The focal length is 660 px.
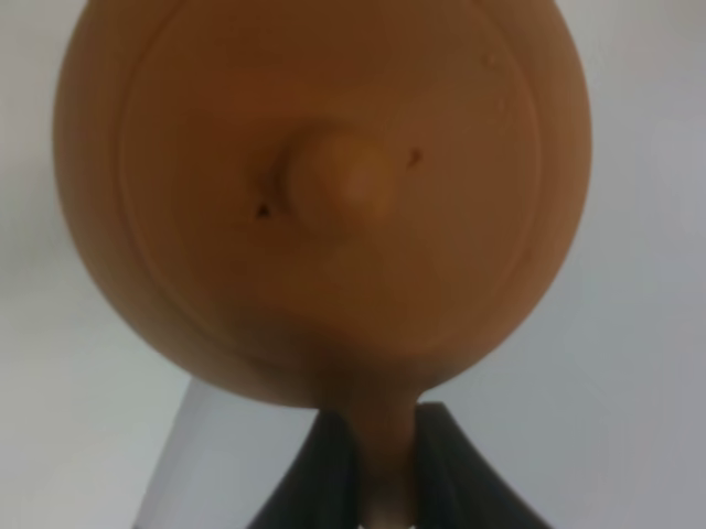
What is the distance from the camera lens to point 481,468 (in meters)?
0.09

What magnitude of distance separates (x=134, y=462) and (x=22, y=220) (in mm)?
150

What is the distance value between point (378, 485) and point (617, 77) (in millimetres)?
266

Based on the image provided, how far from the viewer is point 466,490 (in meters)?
0.09

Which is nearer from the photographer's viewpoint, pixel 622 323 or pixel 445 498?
pixel 445 498

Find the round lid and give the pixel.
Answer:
[332,181]

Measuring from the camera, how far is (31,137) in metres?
0.17

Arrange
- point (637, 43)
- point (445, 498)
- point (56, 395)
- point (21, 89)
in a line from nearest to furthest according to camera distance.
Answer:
point (445, 498)
point (21, 89)
point (56, 395)
point (637, 43)

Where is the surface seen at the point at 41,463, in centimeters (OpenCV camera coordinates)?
(-11.0, 6.9, 23.8)

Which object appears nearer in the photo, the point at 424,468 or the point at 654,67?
the point at 424,468

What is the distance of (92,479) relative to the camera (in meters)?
0.27

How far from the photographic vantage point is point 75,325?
0.22 m

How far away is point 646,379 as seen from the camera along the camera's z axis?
36.0 centimetres

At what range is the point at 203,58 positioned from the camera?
0.13m

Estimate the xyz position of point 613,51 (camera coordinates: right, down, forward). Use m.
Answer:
(0.120, -0.099, 0.305)

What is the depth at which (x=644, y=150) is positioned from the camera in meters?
0.32

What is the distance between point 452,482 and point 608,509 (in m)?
0.34
